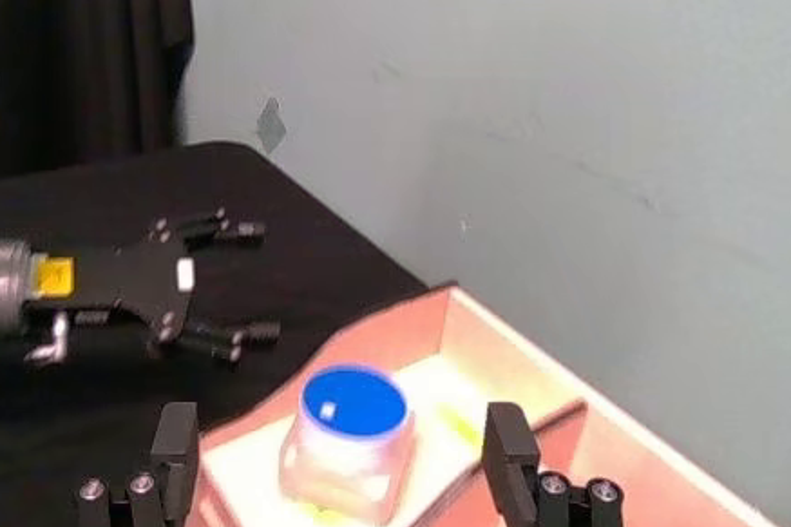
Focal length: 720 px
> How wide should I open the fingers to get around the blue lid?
Roughly 5.0 centimeters.
